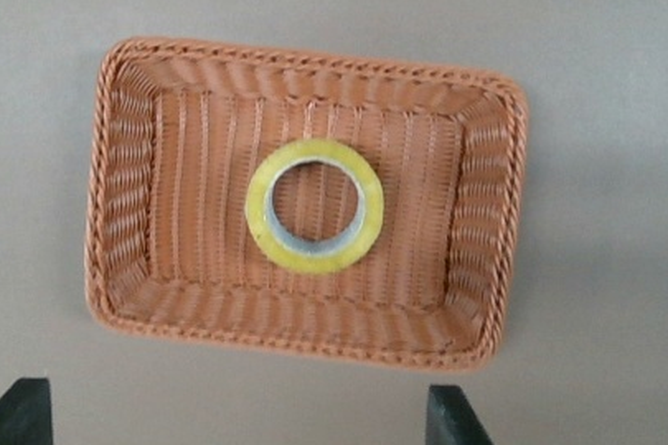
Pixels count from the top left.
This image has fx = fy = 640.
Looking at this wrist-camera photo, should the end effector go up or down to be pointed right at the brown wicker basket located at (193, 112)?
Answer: up
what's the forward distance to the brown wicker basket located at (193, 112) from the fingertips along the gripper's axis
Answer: 418 mm
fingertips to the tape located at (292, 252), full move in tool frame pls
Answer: 20 mm to the right; 33 mm down; 371 mm forward
